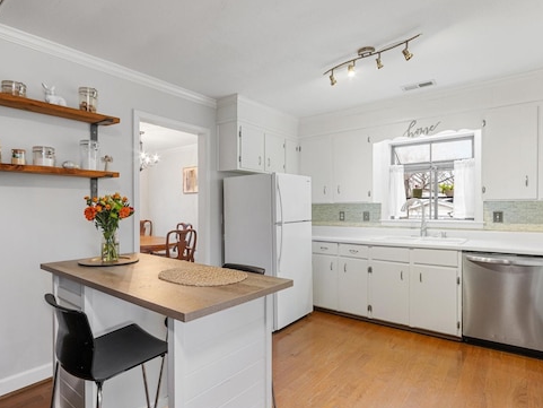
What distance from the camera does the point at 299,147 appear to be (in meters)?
4.69

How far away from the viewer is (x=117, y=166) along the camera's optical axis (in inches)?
114

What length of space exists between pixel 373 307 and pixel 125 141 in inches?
116

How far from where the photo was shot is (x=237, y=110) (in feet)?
12.0

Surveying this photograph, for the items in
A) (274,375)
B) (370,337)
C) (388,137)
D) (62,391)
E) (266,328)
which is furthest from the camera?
(388,137)

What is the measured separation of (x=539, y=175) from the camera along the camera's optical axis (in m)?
3.19

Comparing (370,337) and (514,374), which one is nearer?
(514,374)

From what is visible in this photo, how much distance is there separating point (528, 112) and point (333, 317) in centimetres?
277

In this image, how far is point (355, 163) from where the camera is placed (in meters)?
4.22

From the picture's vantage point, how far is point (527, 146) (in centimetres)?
325

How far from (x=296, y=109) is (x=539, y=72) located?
2346 mm

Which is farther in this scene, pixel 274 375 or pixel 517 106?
pixel 517 106

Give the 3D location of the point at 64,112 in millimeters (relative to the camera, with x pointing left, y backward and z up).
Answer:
(1493, -2394, 657)

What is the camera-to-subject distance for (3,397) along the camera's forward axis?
2.17 meters

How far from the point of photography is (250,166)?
385 cm

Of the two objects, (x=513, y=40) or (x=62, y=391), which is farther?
(x=513, y=40)

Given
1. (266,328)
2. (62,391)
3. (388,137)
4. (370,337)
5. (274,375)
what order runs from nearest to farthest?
1. (266,328)
2. (62,391)
3. (274,375)
4. (370,337)
5. (388,137)

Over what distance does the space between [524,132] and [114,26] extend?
3.58 meters

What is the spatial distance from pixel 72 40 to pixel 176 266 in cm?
185

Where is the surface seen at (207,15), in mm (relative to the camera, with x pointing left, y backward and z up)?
(414, -2159, 1198)

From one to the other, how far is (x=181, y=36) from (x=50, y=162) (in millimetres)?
1283

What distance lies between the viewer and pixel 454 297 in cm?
317

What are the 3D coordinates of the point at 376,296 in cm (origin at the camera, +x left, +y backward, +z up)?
(-108, -358, -97)
